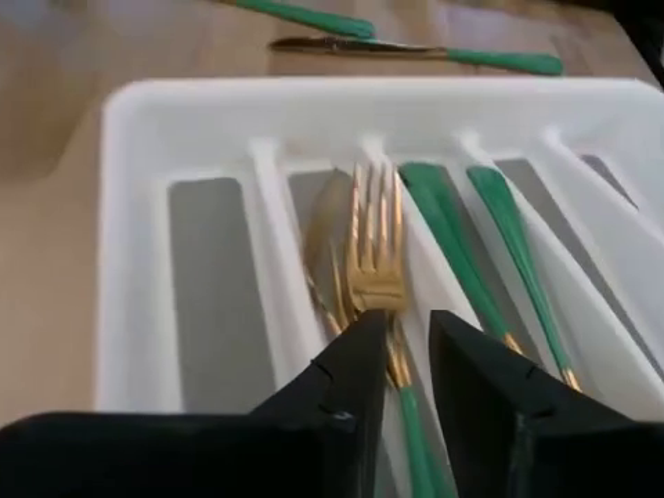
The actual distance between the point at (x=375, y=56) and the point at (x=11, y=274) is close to 26.4 cm.
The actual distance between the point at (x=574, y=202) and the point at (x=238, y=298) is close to 19.5 cm.
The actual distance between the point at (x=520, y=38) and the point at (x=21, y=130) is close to 37.3 cm.
